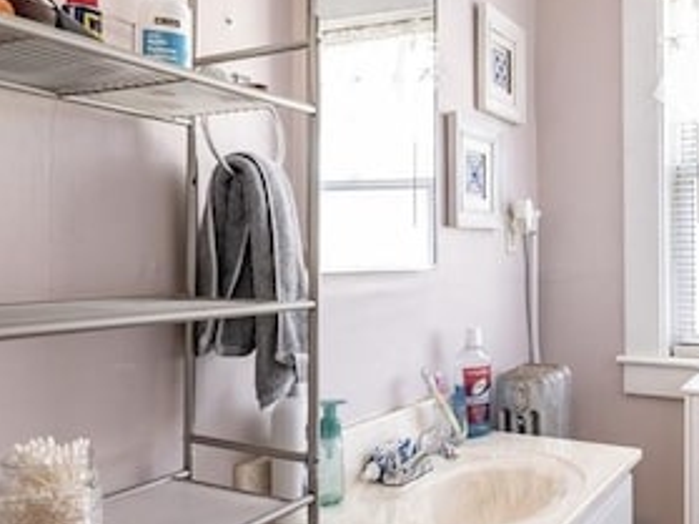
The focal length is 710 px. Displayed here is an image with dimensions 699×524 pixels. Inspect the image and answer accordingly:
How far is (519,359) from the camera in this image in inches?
88.3

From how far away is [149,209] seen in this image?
1160mm

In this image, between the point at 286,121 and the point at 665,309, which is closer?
the point at 286,121

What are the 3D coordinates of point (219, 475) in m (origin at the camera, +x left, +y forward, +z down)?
(0.21, 1.25, 0.37)

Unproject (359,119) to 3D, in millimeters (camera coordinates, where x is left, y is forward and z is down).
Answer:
(-34, 1588, -303)

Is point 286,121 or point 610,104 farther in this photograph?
point 610,104

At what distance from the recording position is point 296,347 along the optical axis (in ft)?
3.70

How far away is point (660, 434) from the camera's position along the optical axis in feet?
6.80

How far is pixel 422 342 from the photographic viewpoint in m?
1.77

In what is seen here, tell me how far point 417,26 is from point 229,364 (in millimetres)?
959

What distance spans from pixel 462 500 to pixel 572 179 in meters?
1.20

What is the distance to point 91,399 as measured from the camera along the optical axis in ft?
3.52

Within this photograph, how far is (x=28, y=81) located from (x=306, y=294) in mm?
449

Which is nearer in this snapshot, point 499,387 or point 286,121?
point 286,121

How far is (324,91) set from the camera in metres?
1.51

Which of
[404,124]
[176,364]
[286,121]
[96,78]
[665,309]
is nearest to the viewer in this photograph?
[96,78]

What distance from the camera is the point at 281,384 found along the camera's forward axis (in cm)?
113

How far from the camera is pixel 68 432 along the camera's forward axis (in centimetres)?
104

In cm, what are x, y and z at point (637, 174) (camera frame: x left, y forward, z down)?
(-91, 215, -28)

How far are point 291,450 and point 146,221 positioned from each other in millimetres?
427

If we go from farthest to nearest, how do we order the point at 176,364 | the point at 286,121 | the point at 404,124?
the point at 404,124 → the point at 286,121 → the point at 176,364

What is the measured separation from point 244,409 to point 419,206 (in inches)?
27.8

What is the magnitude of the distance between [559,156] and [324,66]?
1.10 m
